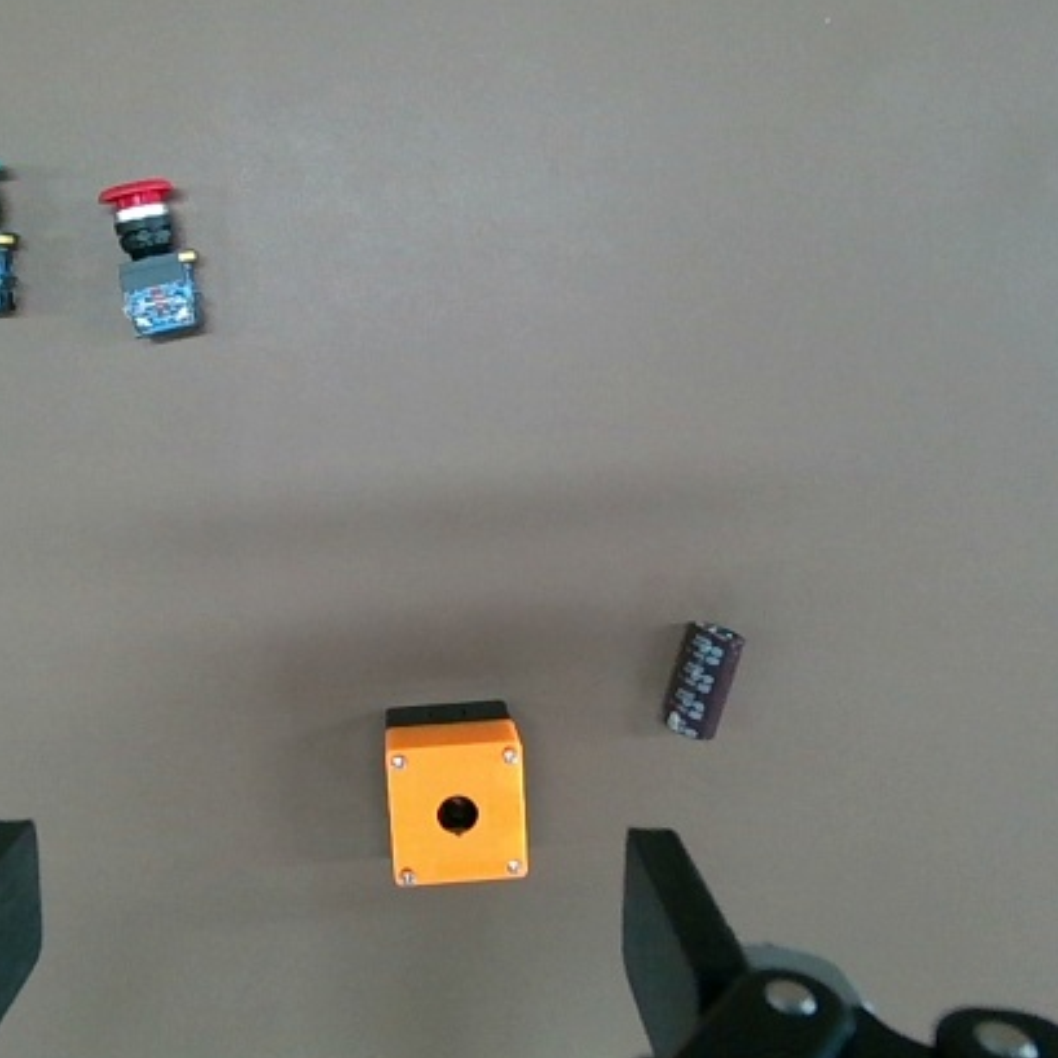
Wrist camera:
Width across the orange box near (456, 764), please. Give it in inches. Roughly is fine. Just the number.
3
